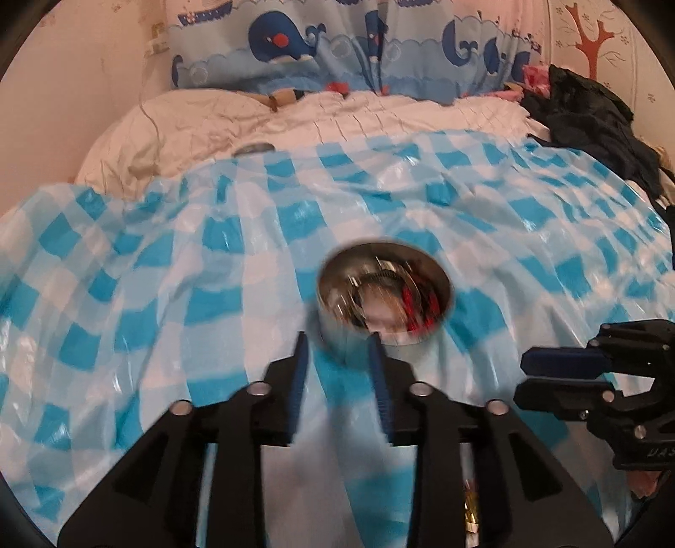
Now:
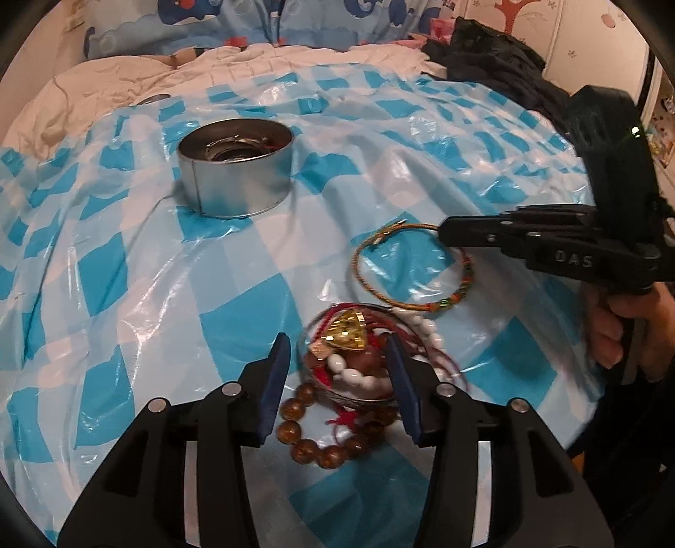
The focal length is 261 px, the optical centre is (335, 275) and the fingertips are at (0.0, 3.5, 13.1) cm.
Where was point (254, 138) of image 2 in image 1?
[397, 263]
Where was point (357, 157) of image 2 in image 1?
[504, 303]
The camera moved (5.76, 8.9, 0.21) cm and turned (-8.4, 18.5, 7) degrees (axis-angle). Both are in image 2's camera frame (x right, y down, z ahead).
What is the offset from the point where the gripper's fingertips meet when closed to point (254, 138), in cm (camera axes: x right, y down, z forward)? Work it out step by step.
Match in image 1: (397, 263)
Lens distortion: too large to triangulate
Depth by eye: about 21.6 cm
Right of the camera: about -7.8 cm
Down from the camera: about -13.1 cm
From the fingertips = (right, down, depth) - fingertips = (-7.8, -13.1, 21.6) - (0.0, 3.5, 13.1) = (-7.8, -16.6, 8.5) cm
Would closing now pinch that exact spot? no
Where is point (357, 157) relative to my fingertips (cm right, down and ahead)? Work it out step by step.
Match in image 1: (504, 303)
Lens distortion: too large to triangulate
Depth by eye: about 22.5 cm
Right of the camera: about 2.1 cm
Down from the camera: about -11.0 cm
From the fingertips = (right, down, depth) - fingertips = (2.1, -11.0, 22.5) - (0.0, 3.5, 13.1) = (2.1, -14.5, 9.4) cm
Would closing now pinch that exact spot? no
